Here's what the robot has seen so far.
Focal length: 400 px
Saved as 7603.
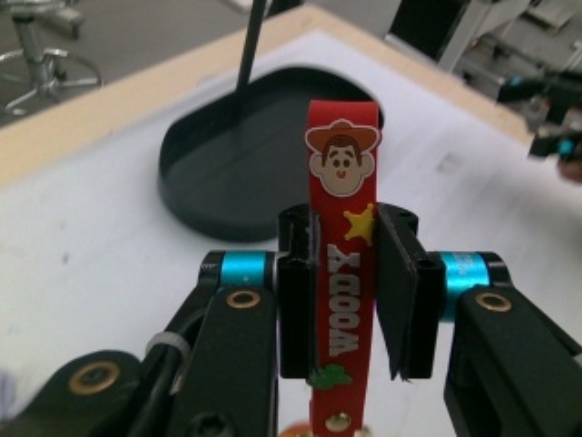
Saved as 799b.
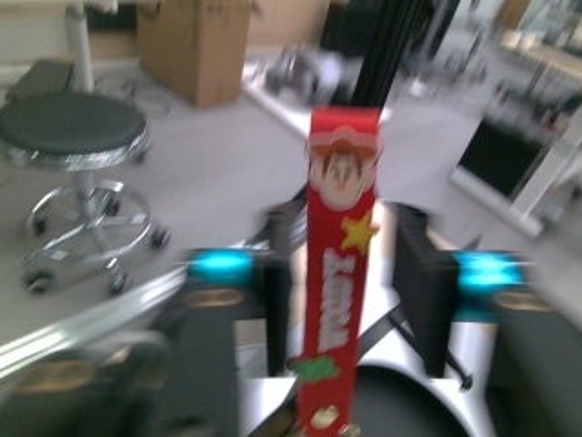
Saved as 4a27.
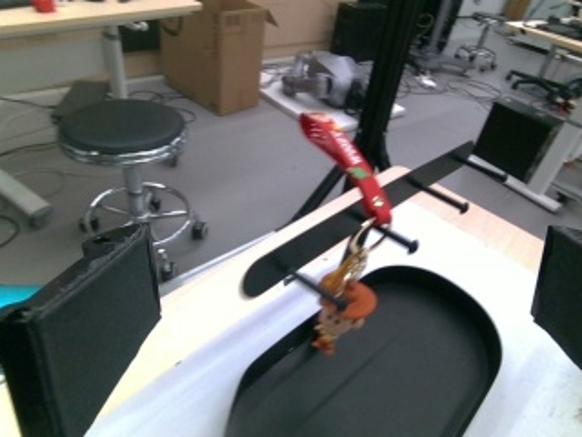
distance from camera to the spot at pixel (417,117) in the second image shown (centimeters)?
250.9 centimeters, roughly.
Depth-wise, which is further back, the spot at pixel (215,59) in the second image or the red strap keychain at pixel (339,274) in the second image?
My answer is the spot at pixel (215,59) in the second image.
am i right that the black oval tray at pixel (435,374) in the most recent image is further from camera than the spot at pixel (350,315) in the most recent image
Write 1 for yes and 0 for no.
1
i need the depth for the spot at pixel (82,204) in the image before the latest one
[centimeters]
106.9 centimeters or so.
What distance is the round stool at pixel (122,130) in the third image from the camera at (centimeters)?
Roughly 100.4 centimeters from the viewpoint.
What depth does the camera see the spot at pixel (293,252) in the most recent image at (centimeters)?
About 20.8 centimeters.
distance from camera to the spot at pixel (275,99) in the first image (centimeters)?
The depth is 49.3 centimeters.
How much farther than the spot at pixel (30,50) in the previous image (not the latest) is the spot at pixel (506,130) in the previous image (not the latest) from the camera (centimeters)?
The gap is 36.8 centimeters.
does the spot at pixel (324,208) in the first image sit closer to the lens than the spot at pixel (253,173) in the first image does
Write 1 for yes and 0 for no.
1
